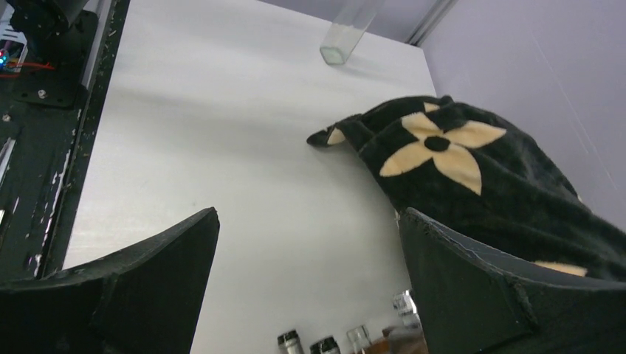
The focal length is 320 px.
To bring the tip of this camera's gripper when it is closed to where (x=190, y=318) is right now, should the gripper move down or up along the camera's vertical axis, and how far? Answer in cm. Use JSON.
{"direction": "down", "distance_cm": 3.4}

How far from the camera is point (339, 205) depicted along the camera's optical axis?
56.5cm

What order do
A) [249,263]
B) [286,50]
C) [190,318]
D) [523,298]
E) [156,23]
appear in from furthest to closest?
[286,50], [156,23], [249,263], [190,318], [523,298]

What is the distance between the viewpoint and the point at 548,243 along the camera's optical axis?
1.103 ft

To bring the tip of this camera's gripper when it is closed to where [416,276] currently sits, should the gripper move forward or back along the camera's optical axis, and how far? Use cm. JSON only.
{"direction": "back", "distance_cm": 2.4}

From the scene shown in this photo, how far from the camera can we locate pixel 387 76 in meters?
0.774

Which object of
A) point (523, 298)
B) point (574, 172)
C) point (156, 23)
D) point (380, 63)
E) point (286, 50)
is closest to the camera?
point (523, 298)

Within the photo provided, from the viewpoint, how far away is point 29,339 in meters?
0.054

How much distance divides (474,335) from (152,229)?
0.442 m

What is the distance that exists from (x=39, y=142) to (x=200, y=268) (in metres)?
0.455

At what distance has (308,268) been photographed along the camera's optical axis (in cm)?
49.5

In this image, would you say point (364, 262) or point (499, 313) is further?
point (364, 262)

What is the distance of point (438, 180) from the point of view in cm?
42.2

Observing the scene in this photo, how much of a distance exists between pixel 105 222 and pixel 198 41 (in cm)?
37.4

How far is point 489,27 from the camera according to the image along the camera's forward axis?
2.281 feet

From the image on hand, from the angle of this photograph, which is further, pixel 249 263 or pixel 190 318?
pixel 249 263

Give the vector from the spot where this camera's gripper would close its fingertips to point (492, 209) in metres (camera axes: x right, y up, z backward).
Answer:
(0.217, -0.020, -0.230)

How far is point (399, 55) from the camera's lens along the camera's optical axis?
827 millimetres

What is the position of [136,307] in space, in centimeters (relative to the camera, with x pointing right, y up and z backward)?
(-4.4, -3.3, -8.0)

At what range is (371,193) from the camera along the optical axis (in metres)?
0.603

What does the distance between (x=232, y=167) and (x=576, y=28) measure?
630 mm

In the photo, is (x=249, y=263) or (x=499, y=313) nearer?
(x=499, y=313)

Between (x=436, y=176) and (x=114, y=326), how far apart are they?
0.412m

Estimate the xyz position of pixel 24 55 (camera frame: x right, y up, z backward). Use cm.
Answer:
(-42.2, 18.0, -46.6)

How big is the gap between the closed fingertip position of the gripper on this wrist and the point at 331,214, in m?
0.406

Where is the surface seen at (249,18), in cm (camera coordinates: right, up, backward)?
(-13.3, 34.5, -68.5)

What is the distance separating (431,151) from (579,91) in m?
0.321
